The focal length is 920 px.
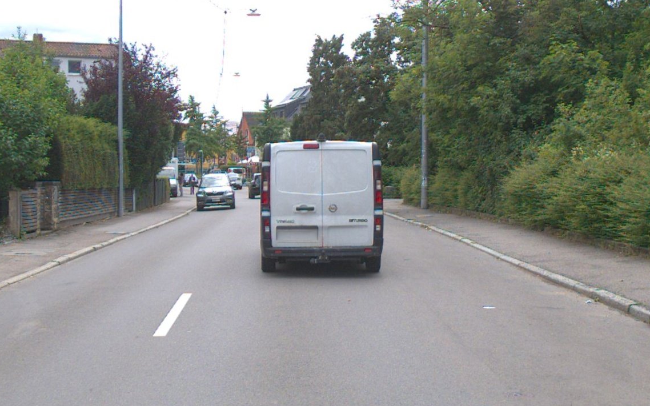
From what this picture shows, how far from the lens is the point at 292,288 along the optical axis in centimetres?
1257

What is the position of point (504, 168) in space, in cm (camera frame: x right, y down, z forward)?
(494, -92, 2540)

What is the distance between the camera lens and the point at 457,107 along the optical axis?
1225 inches

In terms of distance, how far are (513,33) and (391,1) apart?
443 centimetres

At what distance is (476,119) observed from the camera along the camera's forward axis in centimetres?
2960

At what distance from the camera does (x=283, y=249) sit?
43.3ft

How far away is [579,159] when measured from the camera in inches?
769

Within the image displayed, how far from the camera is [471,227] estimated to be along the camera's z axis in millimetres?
23733

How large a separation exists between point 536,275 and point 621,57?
43.9 ft

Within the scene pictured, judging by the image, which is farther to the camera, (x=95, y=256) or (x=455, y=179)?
(x=455, y=179)

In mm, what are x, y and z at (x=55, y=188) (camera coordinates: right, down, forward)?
(-7022, -363, 23942)

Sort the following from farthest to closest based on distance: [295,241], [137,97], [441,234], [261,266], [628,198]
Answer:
[137,97], [441,234], [628,198], [261,266], [295,241]

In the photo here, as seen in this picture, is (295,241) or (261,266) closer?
(295,241)

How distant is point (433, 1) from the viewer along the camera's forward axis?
119 feet

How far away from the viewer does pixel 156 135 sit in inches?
1523

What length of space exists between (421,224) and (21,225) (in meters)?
11.6

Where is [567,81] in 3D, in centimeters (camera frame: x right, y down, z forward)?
(654, -313, 2487)

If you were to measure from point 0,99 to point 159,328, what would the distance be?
13436mm

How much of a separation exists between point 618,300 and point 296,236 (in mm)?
4466

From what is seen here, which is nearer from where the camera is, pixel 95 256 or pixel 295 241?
pixel 295 241

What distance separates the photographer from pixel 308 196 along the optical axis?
13.2m

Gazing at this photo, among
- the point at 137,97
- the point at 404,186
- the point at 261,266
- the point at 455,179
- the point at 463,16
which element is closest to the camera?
the point at 261,266

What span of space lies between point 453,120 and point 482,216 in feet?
24.3
